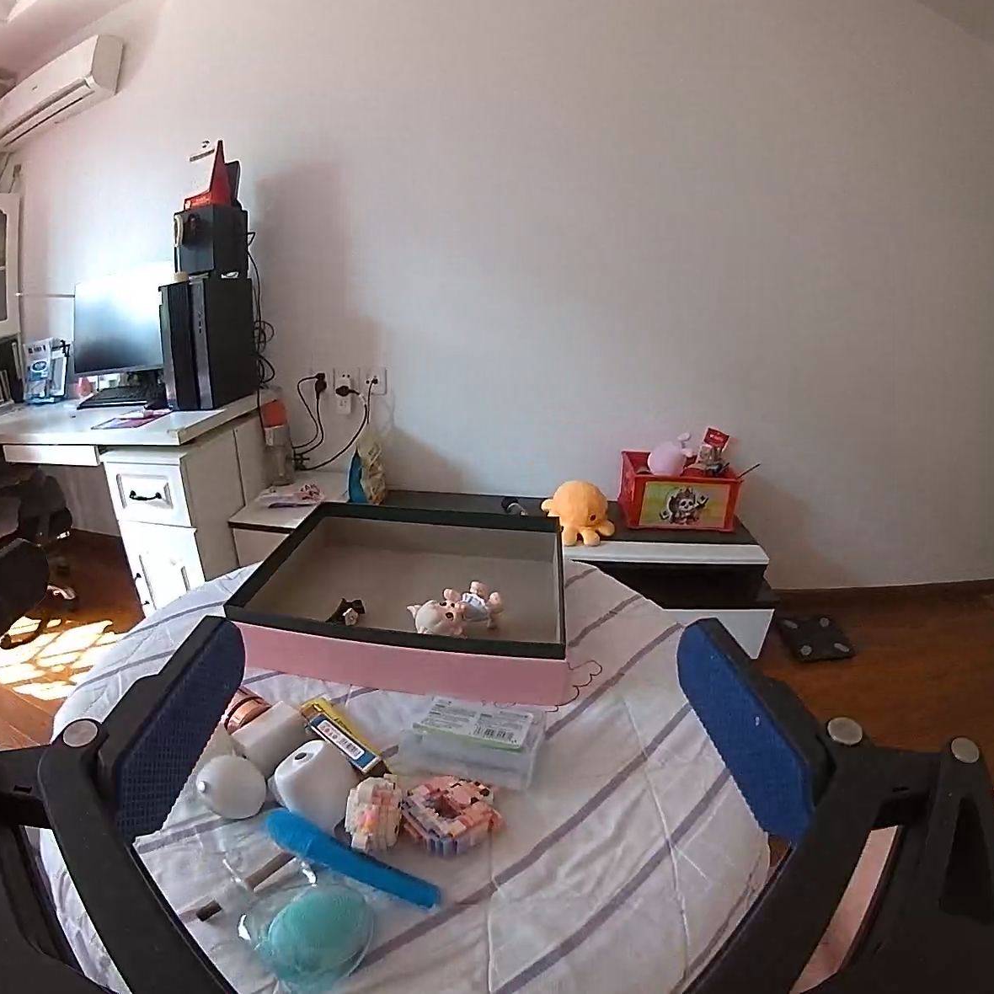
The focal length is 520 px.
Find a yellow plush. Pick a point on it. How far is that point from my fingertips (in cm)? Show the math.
Where the fingertips would meet: at (461, 619), depth ≈ 12.9 cm
Yellow plush: at (581, 505), depth ≈ 130.5 cm
Forward = object depth - fingertip depth = 130.5 - 12.9 = 117.6 cm
Right of the fingertips ≈ 31.8 cm
Down from the fingertips ≈ 3.8 cm
Distance = √(forward² + right² + down²) = √(117.6² + 31.8² + 3.8²) = 121.9 cm
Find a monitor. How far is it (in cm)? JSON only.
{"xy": [118, 334], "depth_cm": 147.4}
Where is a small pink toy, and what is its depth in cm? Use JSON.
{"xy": [450, 813], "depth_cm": 26.0}
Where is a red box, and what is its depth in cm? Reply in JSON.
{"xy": [693, 501], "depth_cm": 133.7}
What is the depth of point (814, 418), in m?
1.410
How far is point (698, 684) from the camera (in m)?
0.097
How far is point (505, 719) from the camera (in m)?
0.316
